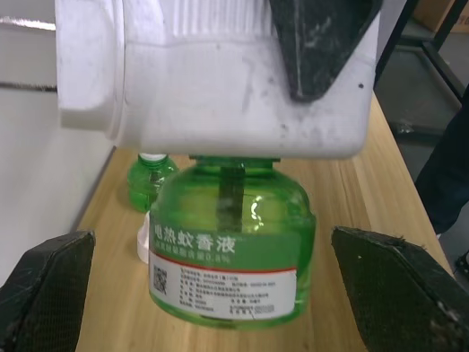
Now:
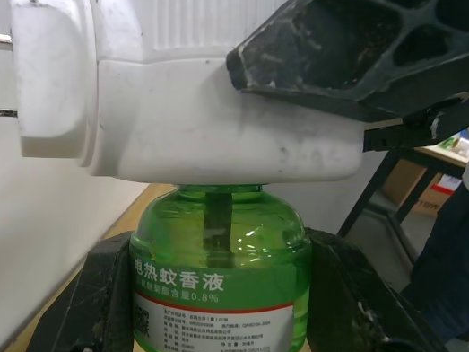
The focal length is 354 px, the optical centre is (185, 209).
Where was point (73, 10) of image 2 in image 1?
moved
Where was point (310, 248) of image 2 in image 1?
on the gripper
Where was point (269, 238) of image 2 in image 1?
moved
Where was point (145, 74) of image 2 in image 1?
moved
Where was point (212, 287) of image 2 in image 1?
moved
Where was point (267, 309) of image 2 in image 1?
moved
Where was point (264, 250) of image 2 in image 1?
moved
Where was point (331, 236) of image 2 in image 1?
on the gripper
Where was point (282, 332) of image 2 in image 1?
moved
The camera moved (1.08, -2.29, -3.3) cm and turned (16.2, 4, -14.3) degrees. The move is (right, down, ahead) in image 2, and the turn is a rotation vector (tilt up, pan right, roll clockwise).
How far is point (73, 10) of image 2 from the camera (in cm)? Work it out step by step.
In image 1: it moved, so can't triangulate
Depth ≈ 5.7 cm
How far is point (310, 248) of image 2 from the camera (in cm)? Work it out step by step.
In image 1: it moves with the camera, so can't triangulate
Depth ≈ 8.2 cm
